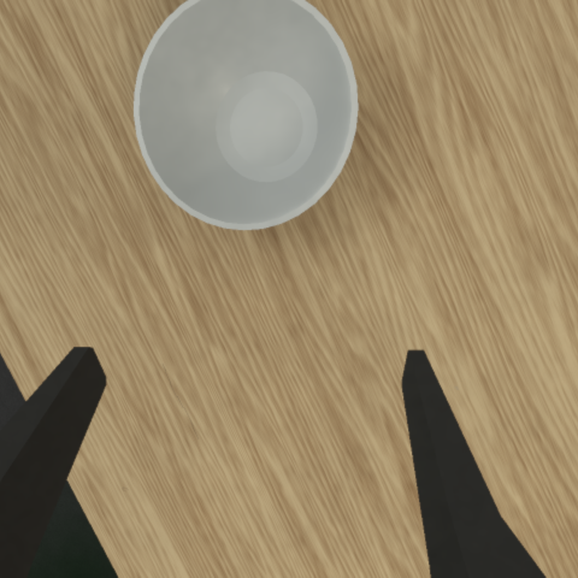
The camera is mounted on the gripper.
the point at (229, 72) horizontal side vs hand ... left
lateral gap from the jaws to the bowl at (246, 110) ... left by 0.9 in
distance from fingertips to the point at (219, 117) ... 6.9 in
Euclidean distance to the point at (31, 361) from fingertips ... 10.1 in
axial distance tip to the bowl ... 6.7 in
